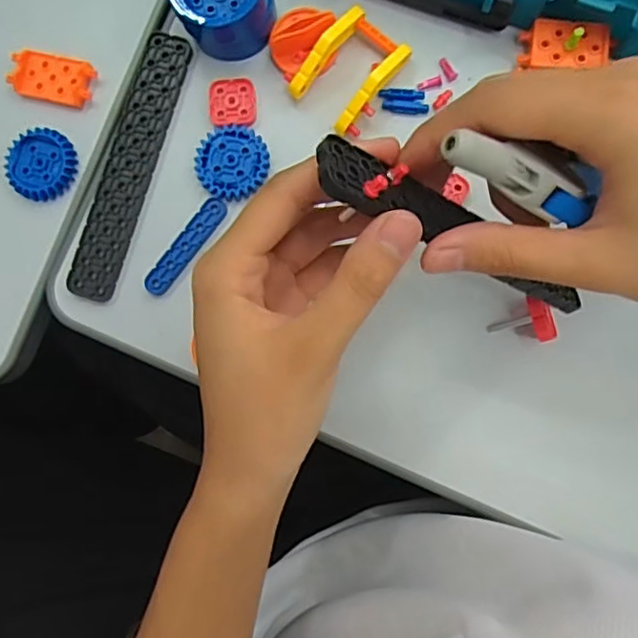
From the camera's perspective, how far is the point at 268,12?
32.8 centimetres

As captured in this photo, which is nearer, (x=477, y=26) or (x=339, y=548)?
(x=477, y=26)

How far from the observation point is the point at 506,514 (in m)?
0.306

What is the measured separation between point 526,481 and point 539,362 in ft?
0.198

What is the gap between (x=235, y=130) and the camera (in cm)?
33.2

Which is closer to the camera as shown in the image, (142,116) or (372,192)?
(372,192)

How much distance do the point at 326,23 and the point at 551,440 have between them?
0.244 m

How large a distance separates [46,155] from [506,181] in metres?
0.260

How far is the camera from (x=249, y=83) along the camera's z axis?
1.099 feet

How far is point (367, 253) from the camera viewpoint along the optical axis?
21.4 cm

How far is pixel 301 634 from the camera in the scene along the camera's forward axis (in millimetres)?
340

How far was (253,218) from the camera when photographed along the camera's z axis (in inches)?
9.03

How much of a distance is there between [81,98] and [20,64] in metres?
0.039

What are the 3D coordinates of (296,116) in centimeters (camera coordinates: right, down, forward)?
(-1.2, -11.1, 33.7)

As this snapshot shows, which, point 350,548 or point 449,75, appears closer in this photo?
point 449,75

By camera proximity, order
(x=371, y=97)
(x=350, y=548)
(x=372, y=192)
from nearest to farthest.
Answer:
(x=372, y=192)
(x=371, y=97)
(x=350, y=548)

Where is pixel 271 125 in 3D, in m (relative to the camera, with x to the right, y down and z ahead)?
(-0.026, -0.106, 0.334)

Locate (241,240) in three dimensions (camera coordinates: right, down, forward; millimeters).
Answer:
(-29, -30, 230)

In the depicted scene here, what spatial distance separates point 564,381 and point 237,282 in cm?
18.0

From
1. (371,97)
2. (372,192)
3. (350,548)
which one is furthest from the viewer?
(350,548)

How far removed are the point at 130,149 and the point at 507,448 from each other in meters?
0.256

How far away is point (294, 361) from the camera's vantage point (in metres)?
0.223

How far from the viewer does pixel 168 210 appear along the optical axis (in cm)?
33.3
